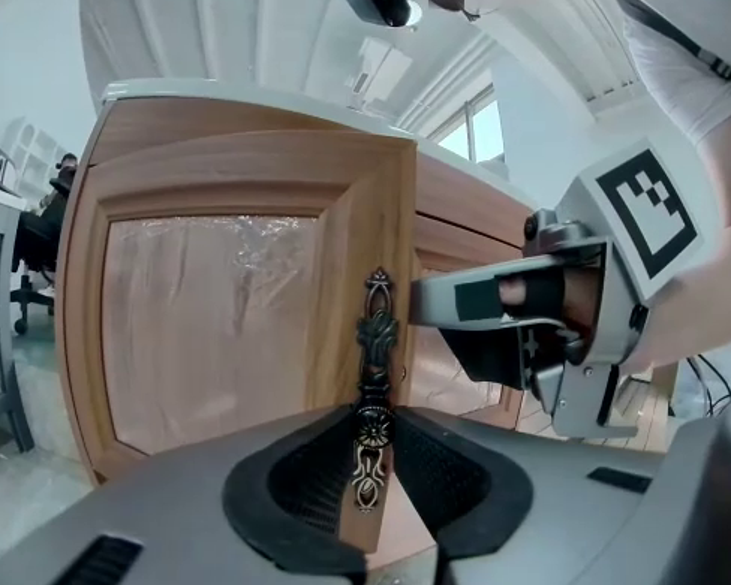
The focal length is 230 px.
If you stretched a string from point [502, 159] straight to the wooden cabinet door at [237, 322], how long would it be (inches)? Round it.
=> 176
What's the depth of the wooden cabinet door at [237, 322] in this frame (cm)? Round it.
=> 13
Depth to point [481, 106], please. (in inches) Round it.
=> 143
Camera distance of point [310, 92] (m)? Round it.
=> 5.29
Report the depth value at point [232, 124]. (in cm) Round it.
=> 12
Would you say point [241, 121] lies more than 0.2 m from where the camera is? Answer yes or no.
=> No
